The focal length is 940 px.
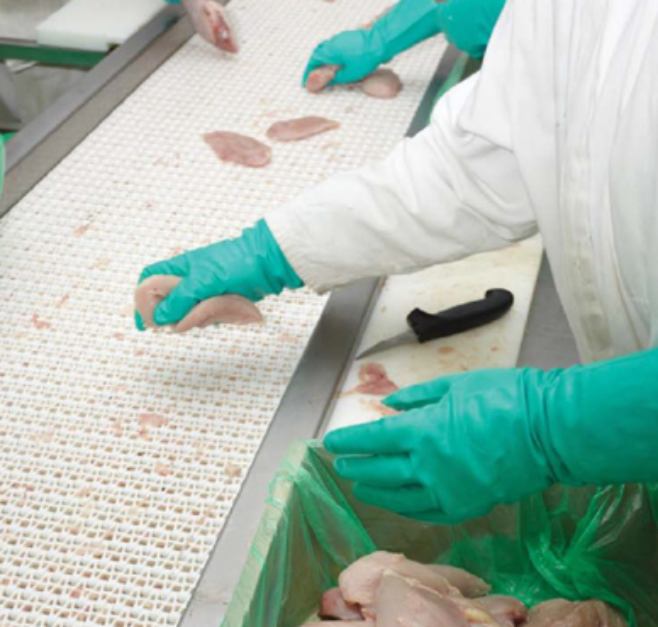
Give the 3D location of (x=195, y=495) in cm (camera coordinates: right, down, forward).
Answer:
(-17, 23, 118)

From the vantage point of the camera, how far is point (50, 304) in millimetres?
1488

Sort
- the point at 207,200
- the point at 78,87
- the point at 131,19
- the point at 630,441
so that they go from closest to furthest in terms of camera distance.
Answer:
the point at 630,441, the point at 207,200, the point at 78,87, the point at 131,19

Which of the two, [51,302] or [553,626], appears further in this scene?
[51,302]

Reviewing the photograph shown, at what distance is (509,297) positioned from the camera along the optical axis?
4.89ft

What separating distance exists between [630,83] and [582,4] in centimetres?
17

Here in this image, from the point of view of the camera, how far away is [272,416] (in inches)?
51.9

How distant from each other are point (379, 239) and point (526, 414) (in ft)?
1.40

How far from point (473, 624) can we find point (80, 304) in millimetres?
799

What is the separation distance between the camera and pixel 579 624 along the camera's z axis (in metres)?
1.07

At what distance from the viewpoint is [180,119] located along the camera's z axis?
6.55 ft

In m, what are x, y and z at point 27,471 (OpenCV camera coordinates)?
(-0.39, 0.21, 1.20)

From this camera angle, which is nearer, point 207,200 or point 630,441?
point 630,441

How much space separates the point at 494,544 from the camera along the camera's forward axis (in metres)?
1.21

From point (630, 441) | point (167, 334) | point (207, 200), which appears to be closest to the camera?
point (630, 441)

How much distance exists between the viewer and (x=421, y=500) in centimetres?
104

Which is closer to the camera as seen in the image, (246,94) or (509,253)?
(509,253)

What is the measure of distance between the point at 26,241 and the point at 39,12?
2.14 meters

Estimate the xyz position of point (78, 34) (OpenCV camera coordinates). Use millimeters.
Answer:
(-658, -734, 2426)

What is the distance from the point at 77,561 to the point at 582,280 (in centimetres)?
69

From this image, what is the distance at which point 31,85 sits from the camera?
10.9ft

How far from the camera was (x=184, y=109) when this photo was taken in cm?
204

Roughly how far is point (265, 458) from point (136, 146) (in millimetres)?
894
